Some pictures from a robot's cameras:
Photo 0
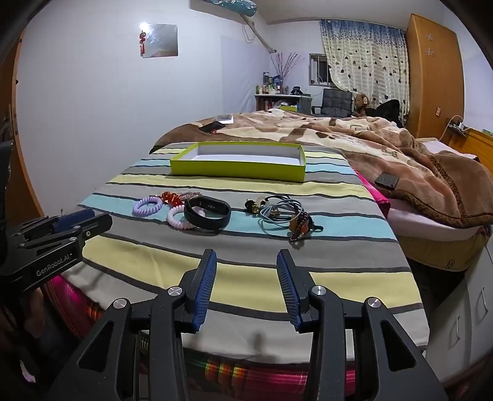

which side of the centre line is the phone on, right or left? right
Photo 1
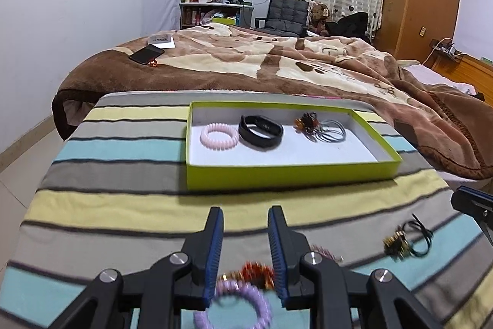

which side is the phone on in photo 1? left
